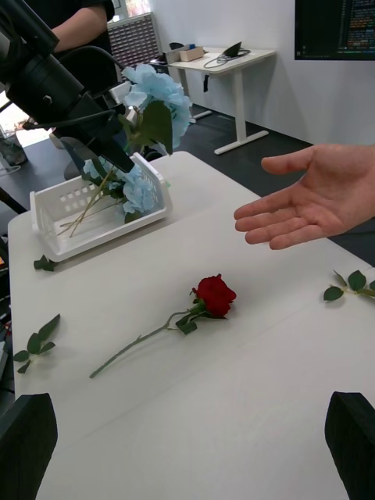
To drag a cursor across this photo from the blue flower @ (x=146, y=86) to the red flower @ (x=216, y=298), which way would you move the mouse, right or left?
right

To swap the blue flower @ (x=146, y=86) and the red flower @ (x=216, y=298), which way should someone at the camera slide the blue flower @ (x=146, y=86), left or right?
right

